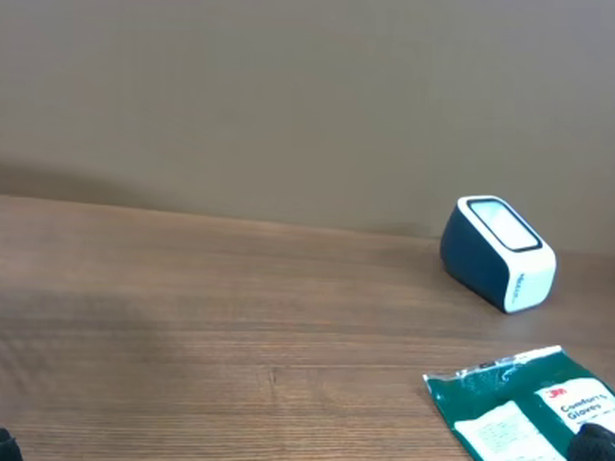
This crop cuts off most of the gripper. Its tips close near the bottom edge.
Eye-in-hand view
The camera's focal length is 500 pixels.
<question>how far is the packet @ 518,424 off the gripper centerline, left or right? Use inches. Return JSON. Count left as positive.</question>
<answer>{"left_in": -1.6}</answer>
